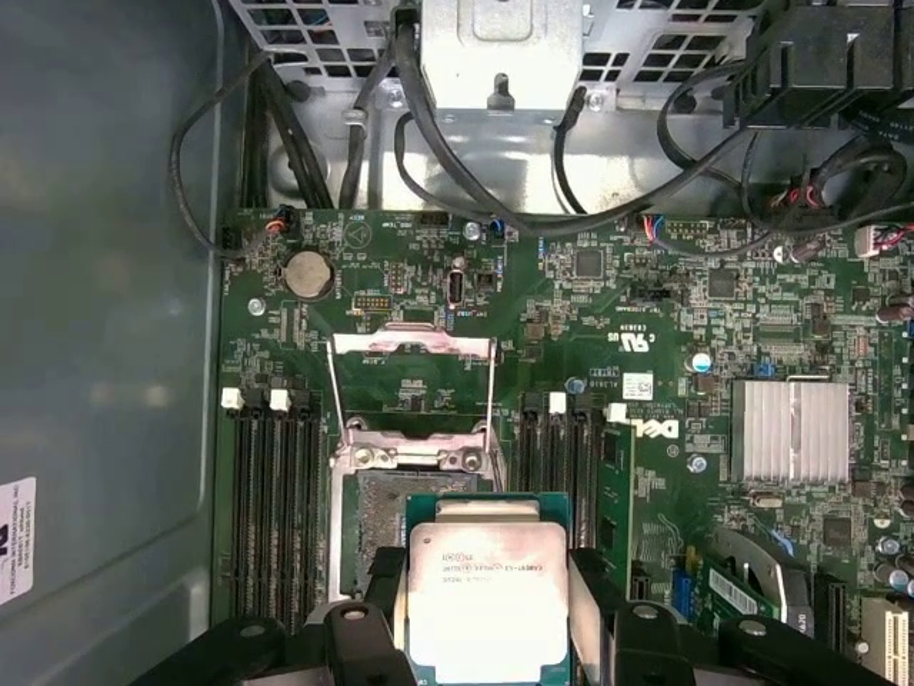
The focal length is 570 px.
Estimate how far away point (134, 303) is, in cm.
19.1
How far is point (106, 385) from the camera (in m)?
0.178
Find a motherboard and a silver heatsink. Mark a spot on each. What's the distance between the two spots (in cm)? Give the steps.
Motherboard: pixel (711, 406), depth: about 24.4 cm
Silver heatsink: pixel (791, 425), depth: about 23.4 cm
Offset in the image plane: about 3.0 cm
Depth offset = 24.4 - 23.4 = 1.0 cm
Total distance = sqrt(offset in the image plane^2 + depth offset^2) = sqrt(3.0^2 + 1.0^2) = 3.2 cm
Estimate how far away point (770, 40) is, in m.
0.177
